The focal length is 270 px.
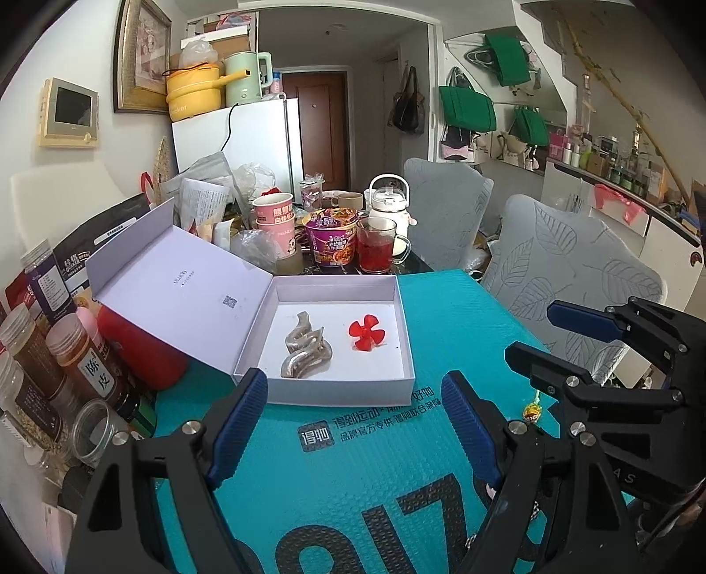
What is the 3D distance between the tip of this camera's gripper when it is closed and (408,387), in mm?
197

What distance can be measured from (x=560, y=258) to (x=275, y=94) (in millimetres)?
1156

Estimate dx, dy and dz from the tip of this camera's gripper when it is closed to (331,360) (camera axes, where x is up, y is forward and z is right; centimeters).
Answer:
(-5.6, 25.5, -3.0)

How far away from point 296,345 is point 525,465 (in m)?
0.336

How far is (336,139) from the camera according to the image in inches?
136.50

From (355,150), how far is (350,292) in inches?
143.06

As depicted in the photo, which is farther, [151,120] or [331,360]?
[151,120]

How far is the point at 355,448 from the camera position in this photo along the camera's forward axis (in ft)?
0.914

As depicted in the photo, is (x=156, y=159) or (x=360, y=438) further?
(x=156, y=159)

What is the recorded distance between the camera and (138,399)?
262mm

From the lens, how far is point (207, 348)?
0.299 m

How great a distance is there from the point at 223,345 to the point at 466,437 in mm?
312

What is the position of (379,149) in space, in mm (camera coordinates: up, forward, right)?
(1784, 2897, 331)

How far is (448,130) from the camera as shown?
5.307ft

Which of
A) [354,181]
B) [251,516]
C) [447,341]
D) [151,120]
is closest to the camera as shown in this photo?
[251,516]

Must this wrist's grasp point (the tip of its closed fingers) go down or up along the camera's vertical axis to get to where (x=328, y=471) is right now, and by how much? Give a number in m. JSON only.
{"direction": "down", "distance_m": 0.156}

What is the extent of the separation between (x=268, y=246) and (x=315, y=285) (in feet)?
0.409

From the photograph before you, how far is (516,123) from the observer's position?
1652 mm

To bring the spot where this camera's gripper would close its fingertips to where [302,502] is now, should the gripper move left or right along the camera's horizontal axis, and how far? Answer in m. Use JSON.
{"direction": "left", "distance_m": 0.052}

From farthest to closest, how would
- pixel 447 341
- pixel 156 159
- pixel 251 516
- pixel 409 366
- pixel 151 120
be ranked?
pixel 151 120
pixel 156 159
pixel 447 341
pixel 409 366
pixel 251 516

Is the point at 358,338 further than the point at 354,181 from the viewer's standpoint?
No

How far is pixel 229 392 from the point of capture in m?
0.341

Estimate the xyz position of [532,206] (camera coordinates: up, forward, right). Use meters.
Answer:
(0.212, 0.500, 0.418)

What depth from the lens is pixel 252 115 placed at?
31.48 inches

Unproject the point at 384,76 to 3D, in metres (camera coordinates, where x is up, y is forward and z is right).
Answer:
(2.469, 2.244, 0.365)

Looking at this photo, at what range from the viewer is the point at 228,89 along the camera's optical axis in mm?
740

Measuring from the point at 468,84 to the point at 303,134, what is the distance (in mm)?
2554
